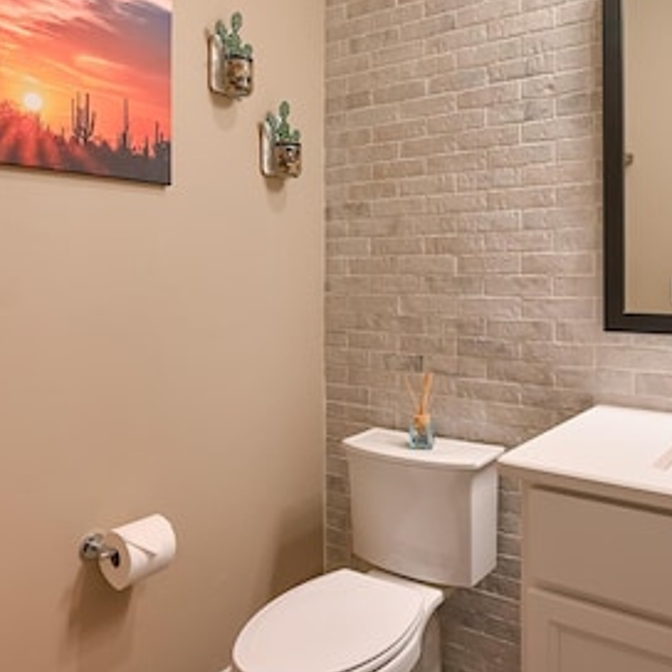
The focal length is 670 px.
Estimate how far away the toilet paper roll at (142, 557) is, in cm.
156.7
